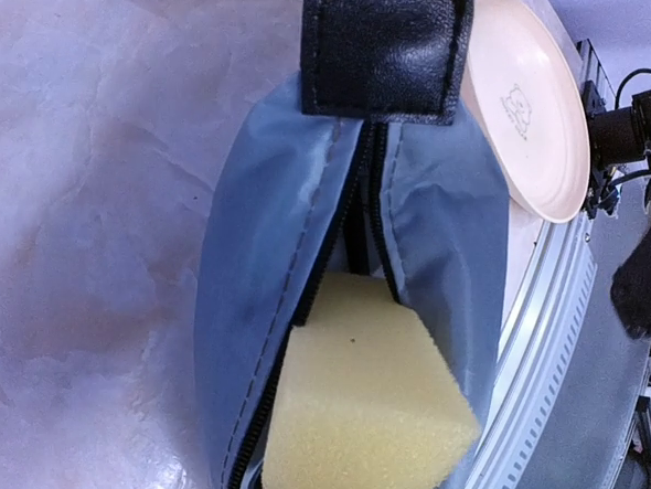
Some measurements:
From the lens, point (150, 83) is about 144 mm away.
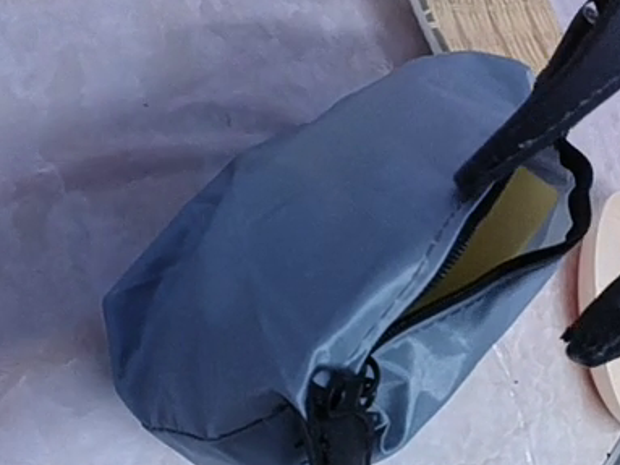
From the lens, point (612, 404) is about 355 mm away.
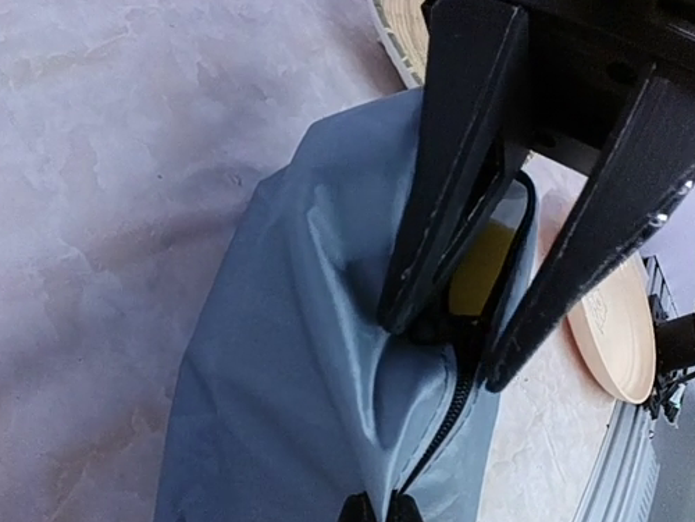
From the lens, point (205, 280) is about 183 mm away.
